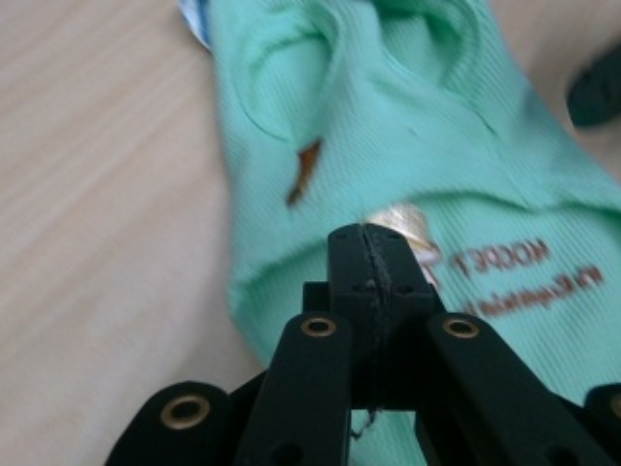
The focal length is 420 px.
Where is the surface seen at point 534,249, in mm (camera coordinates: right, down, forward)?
(88, 6, 162)

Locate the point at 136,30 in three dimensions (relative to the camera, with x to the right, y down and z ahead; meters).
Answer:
(-0.084, -0.098, 0.204)

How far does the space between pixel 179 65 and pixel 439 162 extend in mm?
126

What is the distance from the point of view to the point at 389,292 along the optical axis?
78mm

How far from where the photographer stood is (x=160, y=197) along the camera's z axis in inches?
6.48

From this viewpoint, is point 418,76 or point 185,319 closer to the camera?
point 185,319

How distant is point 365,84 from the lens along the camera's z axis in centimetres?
17.0

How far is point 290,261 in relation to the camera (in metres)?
0.134

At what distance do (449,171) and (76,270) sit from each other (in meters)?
0.142

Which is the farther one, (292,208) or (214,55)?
(214,55)

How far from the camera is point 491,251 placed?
15.8 centimetres

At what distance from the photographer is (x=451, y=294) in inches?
5.92

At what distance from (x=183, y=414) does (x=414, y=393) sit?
0.042m

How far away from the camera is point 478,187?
16.0 centimetres

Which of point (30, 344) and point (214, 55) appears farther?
point (214, 55)

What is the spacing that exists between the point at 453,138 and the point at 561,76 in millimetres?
89

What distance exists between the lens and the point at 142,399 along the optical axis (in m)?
0.133

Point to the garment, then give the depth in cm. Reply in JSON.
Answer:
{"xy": [457, 146], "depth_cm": 16.9}
